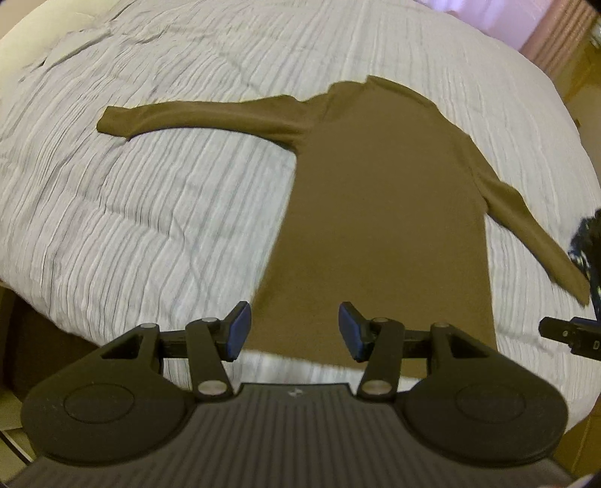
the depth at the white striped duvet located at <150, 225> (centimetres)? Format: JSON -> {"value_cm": 38.2}
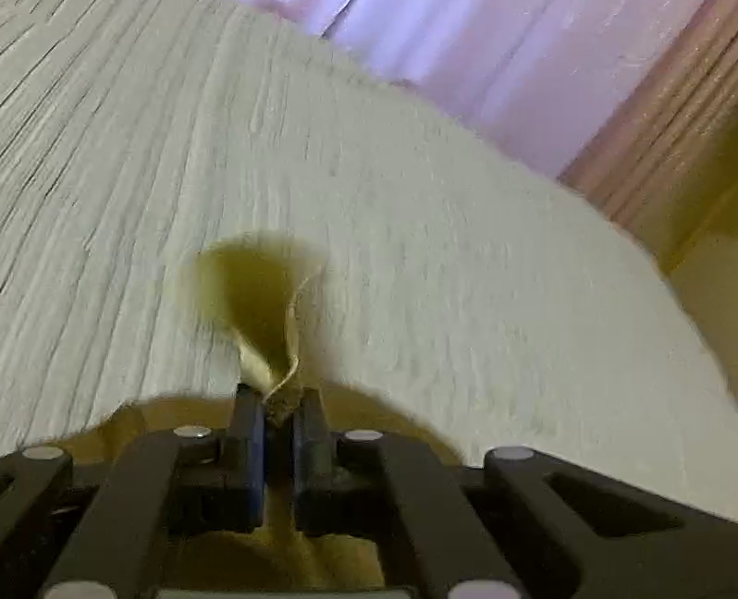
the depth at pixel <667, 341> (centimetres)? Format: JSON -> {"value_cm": 108.9}
